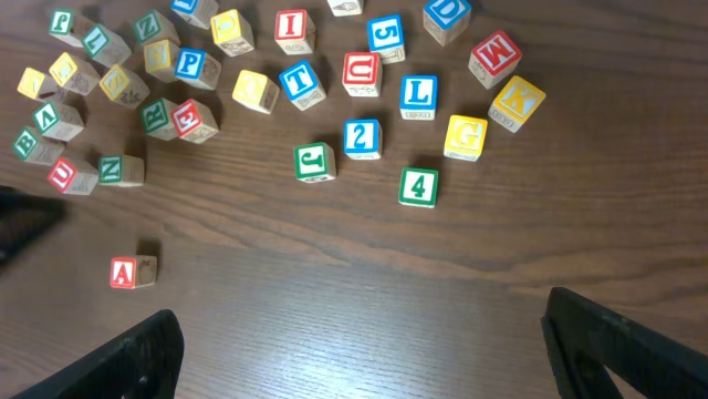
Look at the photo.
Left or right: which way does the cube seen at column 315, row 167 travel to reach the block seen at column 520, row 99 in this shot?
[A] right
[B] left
[A] right
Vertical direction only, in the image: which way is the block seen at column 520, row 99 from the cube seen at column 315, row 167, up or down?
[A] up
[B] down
[A] up
